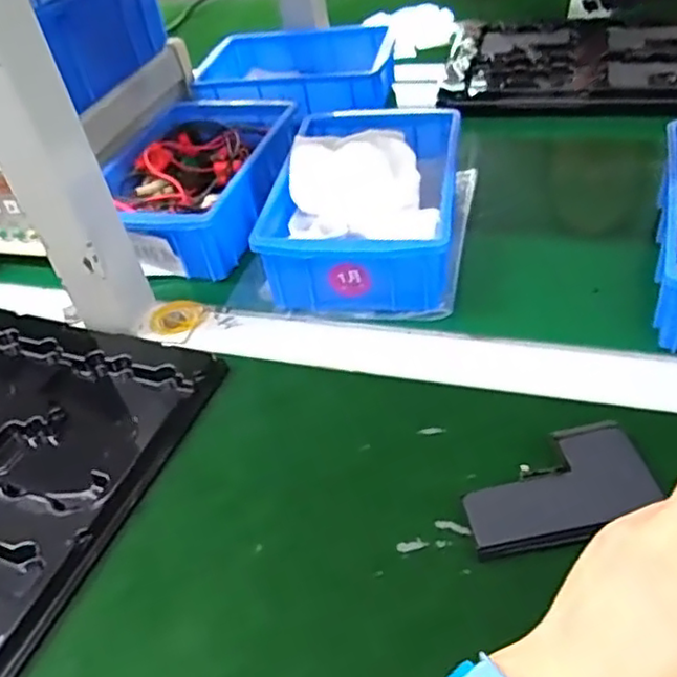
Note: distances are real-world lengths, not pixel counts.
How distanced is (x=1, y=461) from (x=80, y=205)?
0.541ft

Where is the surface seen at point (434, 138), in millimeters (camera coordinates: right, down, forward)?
(81, -168, 575)

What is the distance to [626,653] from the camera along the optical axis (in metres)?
0.23

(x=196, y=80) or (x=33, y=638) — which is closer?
(x=33, y=638)

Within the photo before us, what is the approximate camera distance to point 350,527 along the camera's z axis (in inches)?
14.01

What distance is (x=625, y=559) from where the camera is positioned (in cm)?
25.3

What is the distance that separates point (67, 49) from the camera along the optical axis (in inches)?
21.14

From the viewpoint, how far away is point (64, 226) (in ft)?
1.42

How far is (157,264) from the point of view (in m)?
0.54

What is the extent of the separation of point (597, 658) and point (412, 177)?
355 millimetres

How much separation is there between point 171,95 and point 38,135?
0.31 m

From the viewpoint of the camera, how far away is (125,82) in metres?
0.61

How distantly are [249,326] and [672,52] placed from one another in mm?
550

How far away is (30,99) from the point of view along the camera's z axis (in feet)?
1.25

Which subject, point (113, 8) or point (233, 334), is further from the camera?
point (113, 8)

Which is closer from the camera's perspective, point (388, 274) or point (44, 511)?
point (44, 511)

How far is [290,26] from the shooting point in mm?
772

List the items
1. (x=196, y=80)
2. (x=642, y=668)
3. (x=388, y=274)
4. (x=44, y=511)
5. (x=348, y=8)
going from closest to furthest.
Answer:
(x=642, y=668) → (x=44, y=511) → (x=388, y=274) → (x=196, y=80) → (x=348, y=8)

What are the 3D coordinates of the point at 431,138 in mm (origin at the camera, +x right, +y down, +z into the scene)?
(78, -169, 576)

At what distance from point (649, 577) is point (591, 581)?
0.02 m

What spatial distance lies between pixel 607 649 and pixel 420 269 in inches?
10.45

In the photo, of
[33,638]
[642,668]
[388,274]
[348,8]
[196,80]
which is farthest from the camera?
[348,8]

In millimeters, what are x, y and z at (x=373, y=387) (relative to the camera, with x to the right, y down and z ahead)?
(22, 31, 431)
